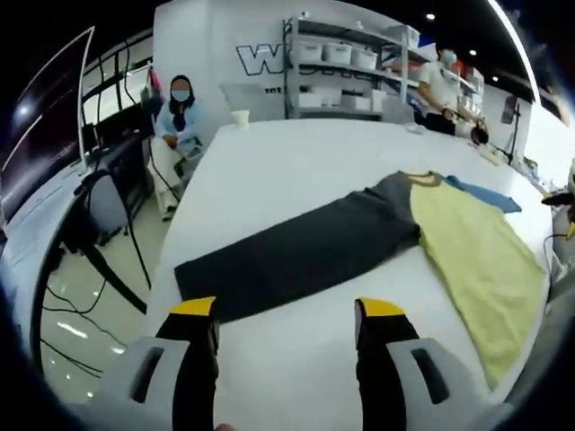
- For this image, determine the depth of pixel 315,360. Give it in meters. Number only.
= 0.120
- For this image, determine the depth of the white desk located at 296,171. Give it in meters. Number only.
= 0.383
- For this image, determine the depth of pixel 256,308. Give it in meters. Number only.
= 0.159
